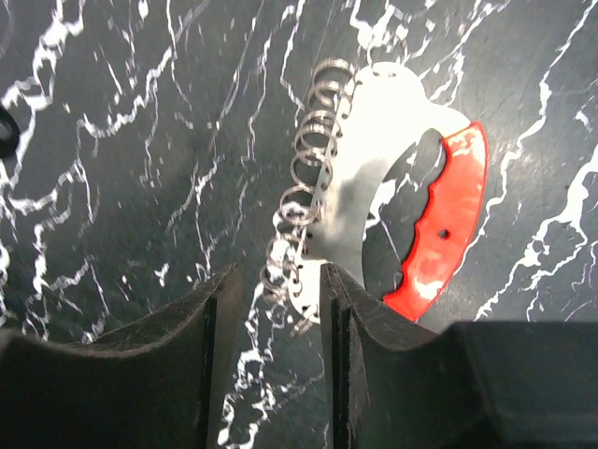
Prompt: between point <173, 110> and point <195, 341> which is further from camera
Reply in plain English.
Response: Point <173, 110> is the more distant one.

Prompt: Is point <60, 78> more than 0.09 m from where the picture was taken? Write 1 for yes and 0 for no.
Response: 1

Prompt: I want to know how far point <195, 341> is from point <301, 195>. Use metres. Reply in plain English.
Response: Roughly 0.146 m in a straight line.

Prompt: How far does the camera sit from point <342, 220>, in metres? Reply in plain English.
Response: The camera is 0.213 m from point <342, 220>.

